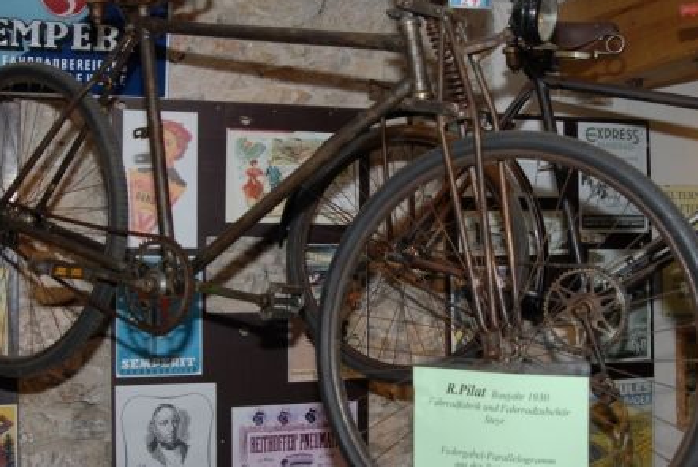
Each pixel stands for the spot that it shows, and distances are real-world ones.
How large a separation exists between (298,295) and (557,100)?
0.93 meters

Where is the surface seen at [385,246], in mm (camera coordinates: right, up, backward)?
(66, -23, -1455)

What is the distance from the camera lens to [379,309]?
178 cm

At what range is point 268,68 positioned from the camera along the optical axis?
5.85 feet

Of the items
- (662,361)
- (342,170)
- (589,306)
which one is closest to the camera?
(589,306)

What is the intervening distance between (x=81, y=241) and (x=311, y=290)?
44 centimetres

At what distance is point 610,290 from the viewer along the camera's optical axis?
1.31 metres

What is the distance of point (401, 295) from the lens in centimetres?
177

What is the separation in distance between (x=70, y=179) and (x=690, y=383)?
1561mm

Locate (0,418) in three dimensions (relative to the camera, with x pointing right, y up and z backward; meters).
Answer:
(-0.69, -0.37, -1.65)

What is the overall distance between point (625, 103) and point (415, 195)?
0.95 meters

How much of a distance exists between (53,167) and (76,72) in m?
0.20

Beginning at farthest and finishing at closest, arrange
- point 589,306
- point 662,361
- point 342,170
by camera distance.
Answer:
point 662,361
point 342,170
point 589,306

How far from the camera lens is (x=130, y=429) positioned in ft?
5.51

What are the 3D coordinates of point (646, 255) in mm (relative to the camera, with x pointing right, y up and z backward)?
(492, -37, -1317)

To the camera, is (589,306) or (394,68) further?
(394,68)

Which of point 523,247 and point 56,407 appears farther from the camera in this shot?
point 56,407

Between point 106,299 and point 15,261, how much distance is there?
1.04ft

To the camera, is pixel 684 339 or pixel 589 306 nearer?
pixel 589 306

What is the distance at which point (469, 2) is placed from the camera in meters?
1.24

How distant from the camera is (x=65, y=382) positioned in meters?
1.68

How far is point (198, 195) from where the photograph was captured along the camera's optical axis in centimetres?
171

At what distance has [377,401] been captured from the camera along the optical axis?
181 centimetres
